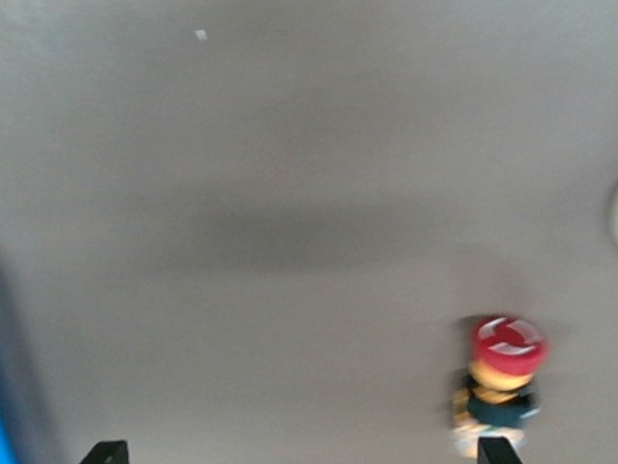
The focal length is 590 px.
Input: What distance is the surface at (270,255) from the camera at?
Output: about 32.5 centimetres
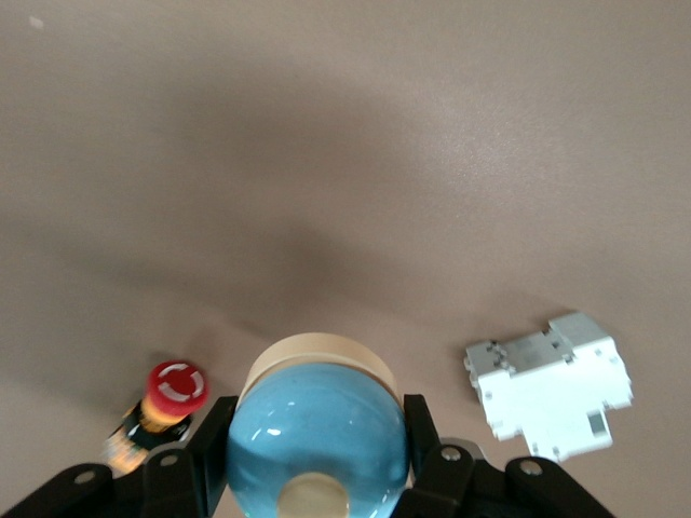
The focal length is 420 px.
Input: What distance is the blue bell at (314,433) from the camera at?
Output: about 11.7 centimetres
